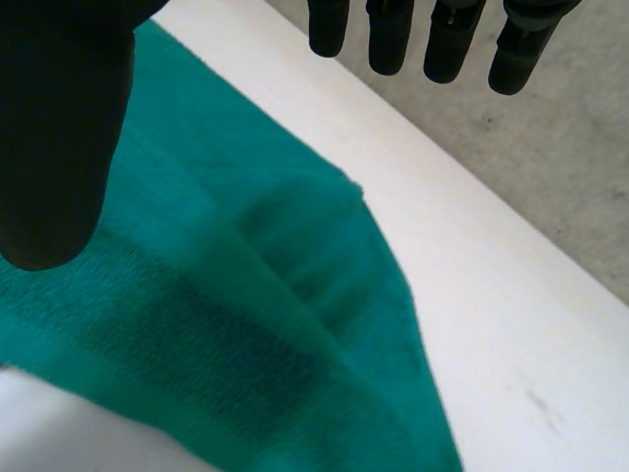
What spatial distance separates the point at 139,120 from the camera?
1.011 ft

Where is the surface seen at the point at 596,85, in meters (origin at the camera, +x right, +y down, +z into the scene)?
(0.375, -0.199, 0.567)

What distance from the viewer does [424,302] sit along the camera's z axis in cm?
34.5

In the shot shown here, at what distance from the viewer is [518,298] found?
440mm

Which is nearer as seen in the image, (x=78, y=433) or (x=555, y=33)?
(x=78, y=433)

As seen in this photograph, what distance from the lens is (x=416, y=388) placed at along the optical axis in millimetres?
271

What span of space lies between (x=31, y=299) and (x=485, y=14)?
656 mm

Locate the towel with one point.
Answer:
(235, 329)

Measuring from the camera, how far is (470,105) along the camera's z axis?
25.73 inches

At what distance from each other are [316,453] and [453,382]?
130 millimetres

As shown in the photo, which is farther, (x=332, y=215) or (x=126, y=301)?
(x=332, y=215)

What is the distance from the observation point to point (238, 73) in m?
0.463

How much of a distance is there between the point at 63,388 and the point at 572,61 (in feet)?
2.195

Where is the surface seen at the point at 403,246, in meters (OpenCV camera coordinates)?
(0.080, 0.009, 0.389)

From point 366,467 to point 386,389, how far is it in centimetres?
4.8

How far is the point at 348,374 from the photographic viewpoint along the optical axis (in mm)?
243

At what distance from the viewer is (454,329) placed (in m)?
0.341

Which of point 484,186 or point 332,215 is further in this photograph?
point 484,186
